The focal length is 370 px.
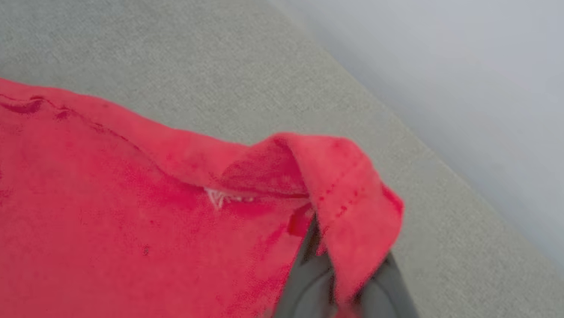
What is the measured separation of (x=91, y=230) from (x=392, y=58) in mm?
428

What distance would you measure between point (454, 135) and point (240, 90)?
301 mm

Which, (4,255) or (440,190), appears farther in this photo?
(440,190)

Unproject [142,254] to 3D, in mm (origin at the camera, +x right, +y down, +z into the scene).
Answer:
(-89, 62, 248)

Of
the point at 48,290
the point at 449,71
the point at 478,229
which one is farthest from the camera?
the point at 449,71

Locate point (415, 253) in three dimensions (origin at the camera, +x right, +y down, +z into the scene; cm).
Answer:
(10.9, 7.7, 28.6)

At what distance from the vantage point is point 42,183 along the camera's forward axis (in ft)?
0.87

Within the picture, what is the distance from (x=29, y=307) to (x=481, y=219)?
1.135 ft

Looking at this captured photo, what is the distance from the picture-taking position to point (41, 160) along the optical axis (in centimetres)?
26.9

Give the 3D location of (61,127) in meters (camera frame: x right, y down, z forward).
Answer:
(-0.150, -0.021, 0.277)

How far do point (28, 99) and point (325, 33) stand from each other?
0.39 m

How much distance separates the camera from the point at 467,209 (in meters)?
0.32

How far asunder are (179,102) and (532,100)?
1.248 ft

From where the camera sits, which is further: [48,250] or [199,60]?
[199,60]

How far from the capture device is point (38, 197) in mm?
261

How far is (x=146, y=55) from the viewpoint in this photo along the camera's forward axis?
338mm

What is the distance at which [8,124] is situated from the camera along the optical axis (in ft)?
0.92

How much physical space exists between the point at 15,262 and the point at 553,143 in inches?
20.37

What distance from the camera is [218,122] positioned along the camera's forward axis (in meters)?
0.32

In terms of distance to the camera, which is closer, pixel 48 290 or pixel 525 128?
pixel 48 290

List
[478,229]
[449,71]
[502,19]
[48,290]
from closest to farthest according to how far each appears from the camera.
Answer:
[48,290]
[478,229]
[502,19]
[449,71]

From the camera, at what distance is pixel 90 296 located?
23.6 cm

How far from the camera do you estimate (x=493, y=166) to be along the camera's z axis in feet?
1.53
